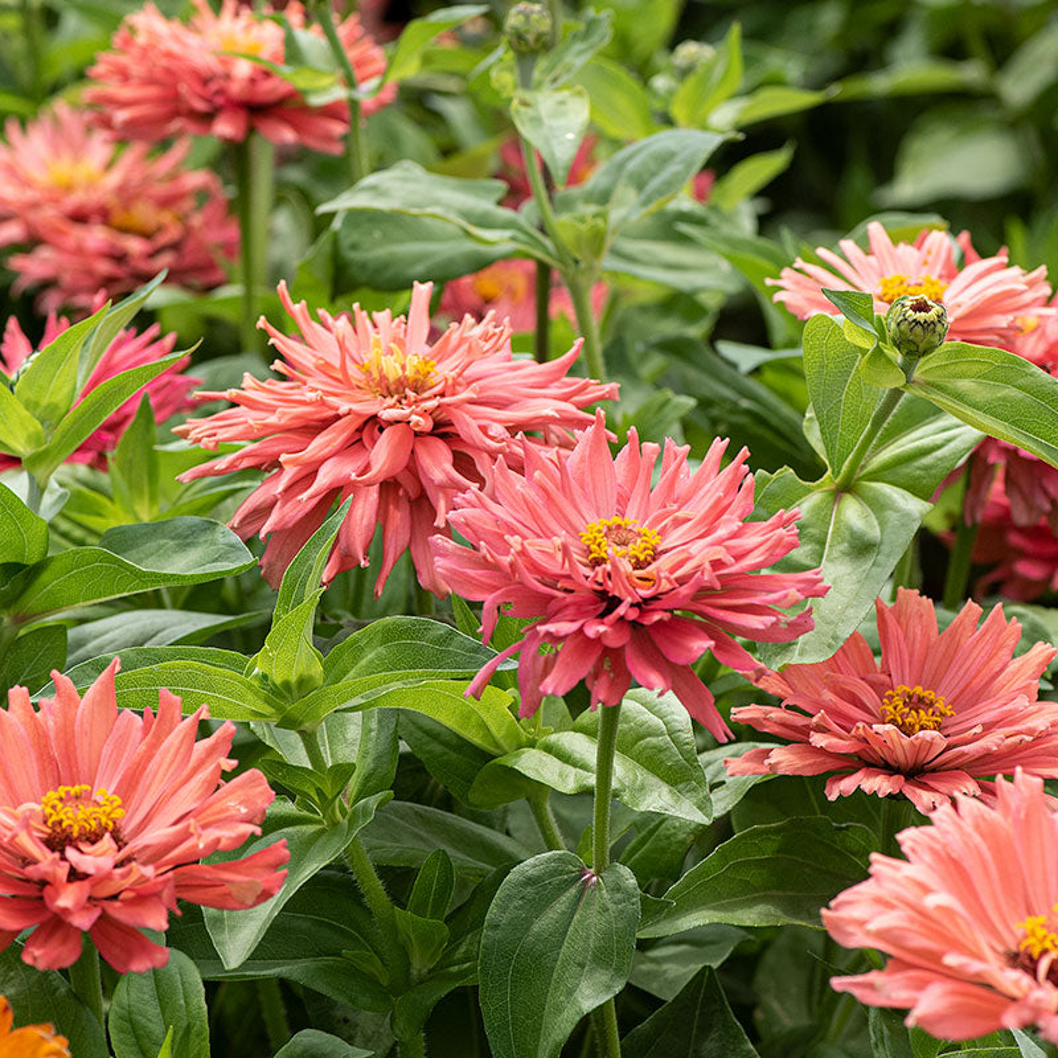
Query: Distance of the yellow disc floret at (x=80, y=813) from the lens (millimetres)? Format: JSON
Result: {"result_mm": 476}
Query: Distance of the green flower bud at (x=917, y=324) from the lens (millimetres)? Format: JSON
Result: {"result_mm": 531}
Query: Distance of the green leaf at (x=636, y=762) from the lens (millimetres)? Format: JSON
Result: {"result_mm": 534}
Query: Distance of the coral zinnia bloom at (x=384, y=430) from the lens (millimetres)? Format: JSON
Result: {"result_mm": 555}
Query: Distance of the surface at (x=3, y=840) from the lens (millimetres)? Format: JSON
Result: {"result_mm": 455}
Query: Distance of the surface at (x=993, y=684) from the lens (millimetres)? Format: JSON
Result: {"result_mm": 544}
